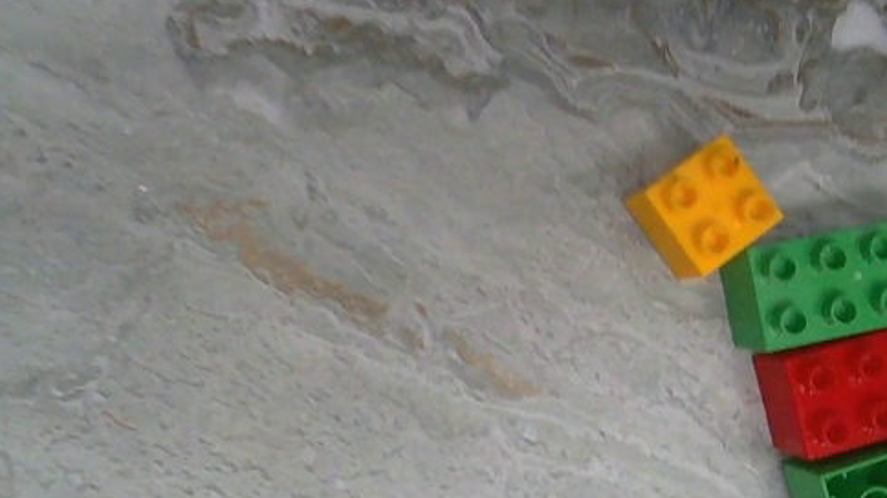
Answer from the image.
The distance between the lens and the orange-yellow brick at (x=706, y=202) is 21cm.
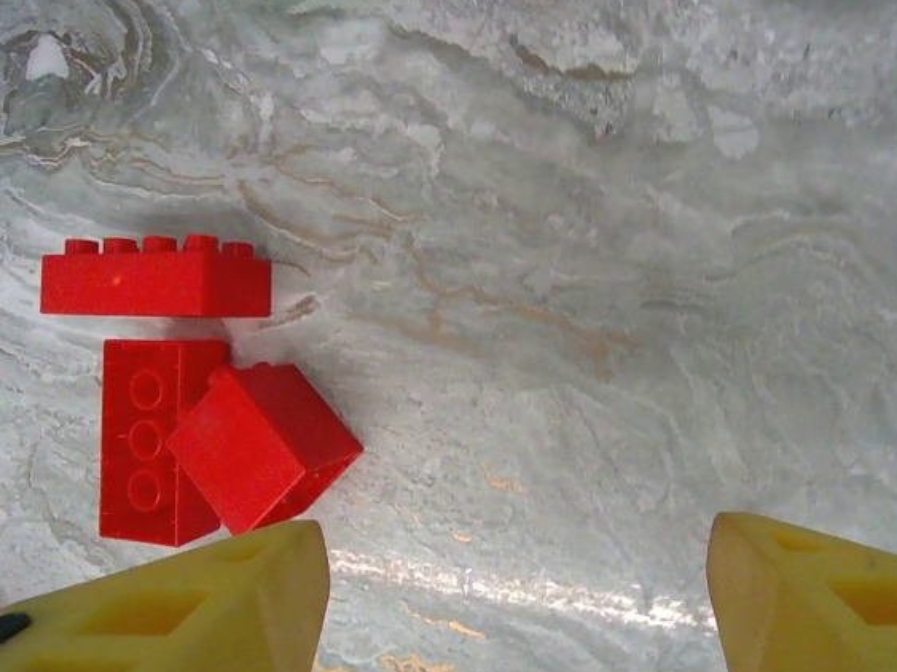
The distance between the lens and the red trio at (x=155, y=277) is 18cm.
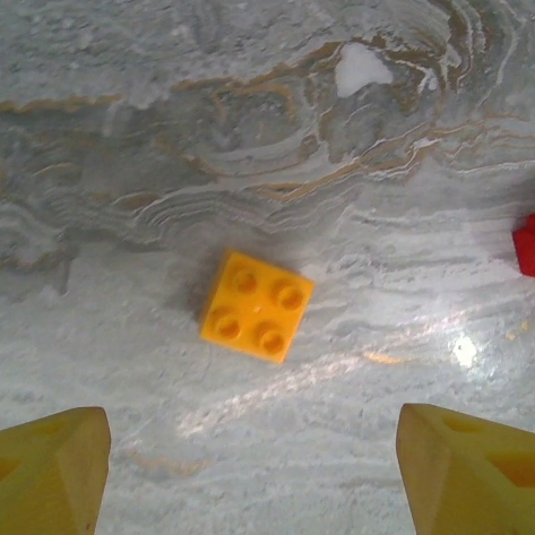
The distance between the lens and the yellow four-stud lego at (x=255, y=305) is 15cm.
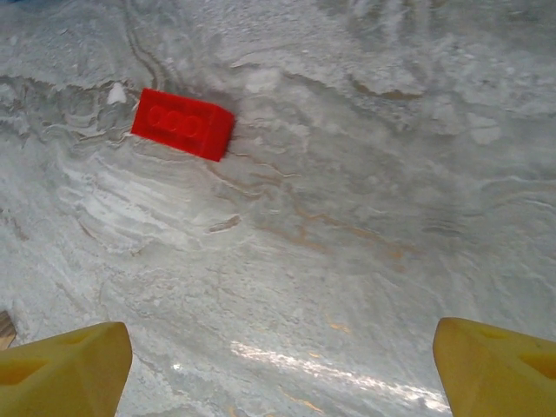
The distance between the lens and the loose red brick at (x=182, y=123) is 21cm.
